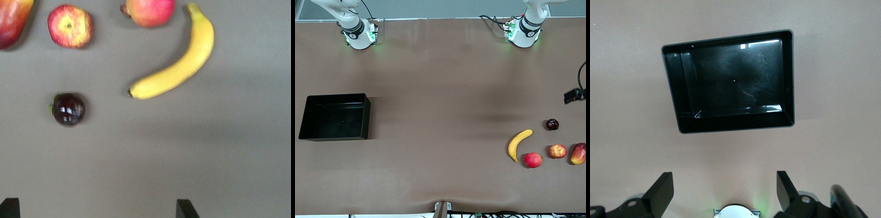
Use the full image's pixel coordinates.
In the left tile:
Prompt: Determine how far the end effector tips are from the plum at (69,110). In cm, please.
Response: 31.2 centimeters.

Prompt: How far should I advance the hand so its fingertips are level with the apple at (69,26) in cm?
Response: 27.3 centimeters.

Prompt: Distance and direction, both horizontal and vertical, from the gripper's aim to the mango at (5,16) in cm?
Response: Left: 16.8 centimeters, up: 19.5 centimeters.

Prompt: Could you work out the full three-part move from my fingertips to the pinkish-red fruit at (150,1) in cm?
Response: Right: 6.4 centimeters, up: 20.9 centimeters, forward: 25.7 centimeters.

